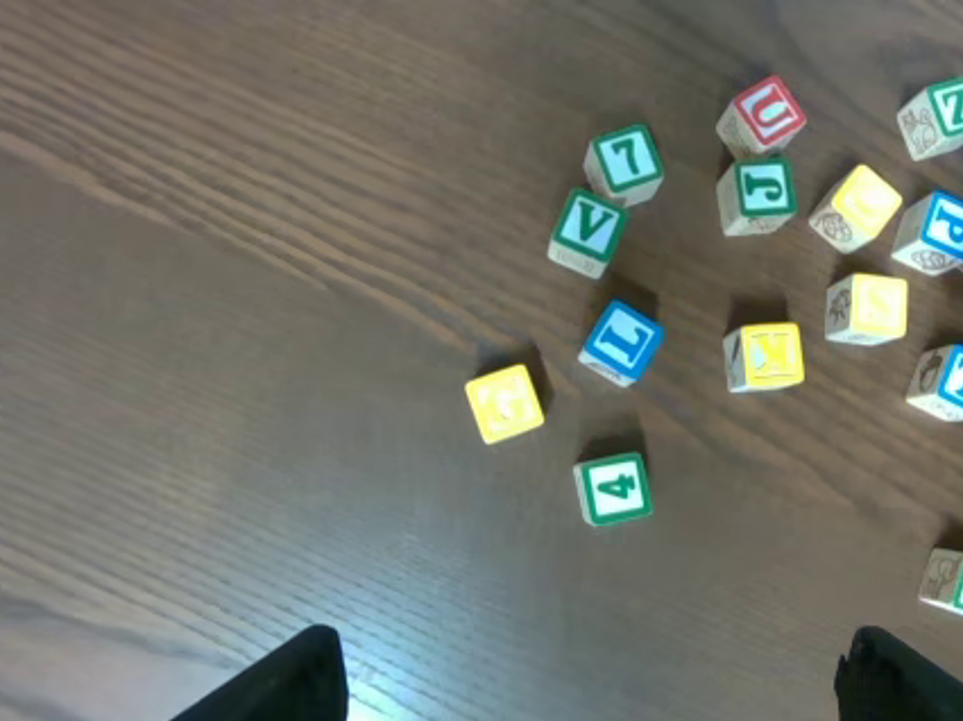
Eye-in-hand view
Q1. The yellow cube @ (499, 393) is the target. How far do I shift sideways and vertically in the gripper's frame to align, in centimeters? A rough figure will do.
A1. left: 4; down: 7

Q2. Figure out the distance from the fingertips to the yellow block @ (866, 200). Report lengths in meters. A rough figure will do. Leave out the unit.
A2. 0.35

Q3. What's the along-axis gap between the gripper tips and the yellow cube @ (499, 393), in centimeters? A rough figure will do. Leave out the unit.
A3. 25

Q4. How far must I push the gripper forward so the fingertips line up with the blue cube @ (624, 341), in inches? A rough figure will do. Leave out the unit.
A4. 10

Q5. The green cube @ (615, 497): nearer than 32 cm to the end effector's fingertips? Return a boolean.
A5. True

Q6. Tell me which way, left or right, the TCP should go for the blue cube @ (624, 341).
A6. right

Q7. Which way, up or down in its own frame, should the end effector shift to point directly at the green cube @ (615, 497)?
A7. down

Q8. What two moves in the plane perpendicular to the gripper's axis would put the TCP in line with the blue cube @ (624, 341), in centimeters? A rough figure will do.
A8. right: 2; down: 6

